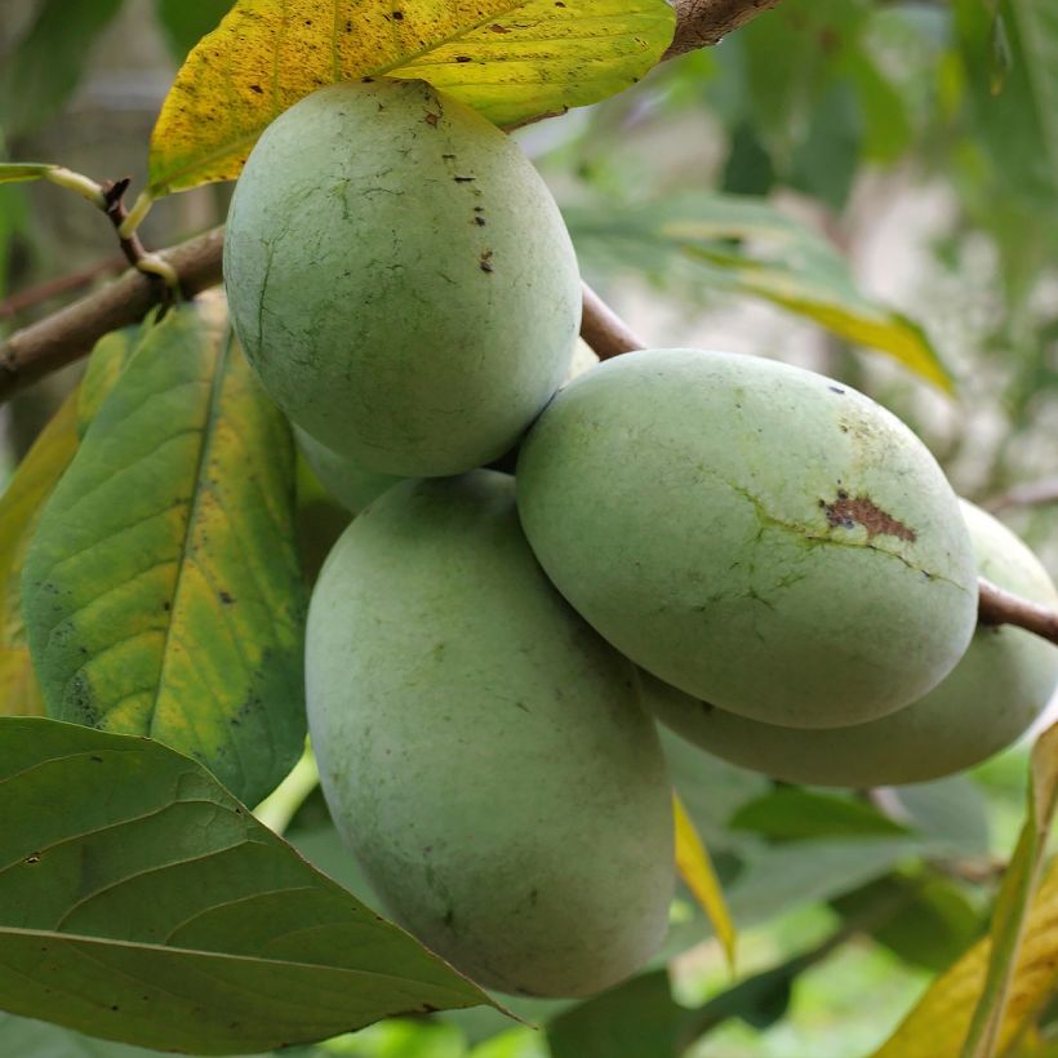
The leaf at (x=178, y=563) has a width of 5.2 cm.
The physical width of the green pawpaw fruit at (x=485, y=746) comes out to 6.0 cm.
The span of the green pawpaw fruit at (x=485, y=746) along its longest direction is 9.7 cm.
